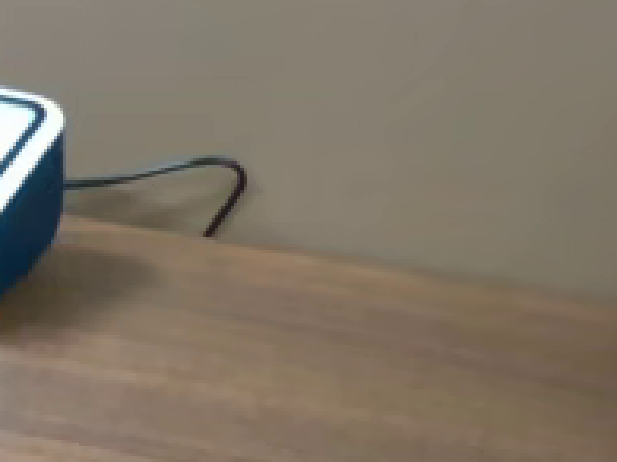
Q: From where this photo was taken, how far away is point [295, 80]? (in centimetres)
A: Approximately 61.2 cm.
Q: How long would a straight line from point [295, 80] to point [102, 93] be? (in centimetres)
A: Approximately 11.7 cm.
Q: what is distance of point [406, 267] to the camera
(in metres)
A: Approximately 0.644 m.
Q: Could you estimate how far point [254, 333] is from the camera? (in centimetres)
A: Approximately 53.6 cm.
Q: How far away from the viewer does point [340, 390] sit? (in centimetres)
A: Approximately 49.3 cm.
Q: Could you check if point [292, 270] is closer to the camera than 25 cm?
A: No.
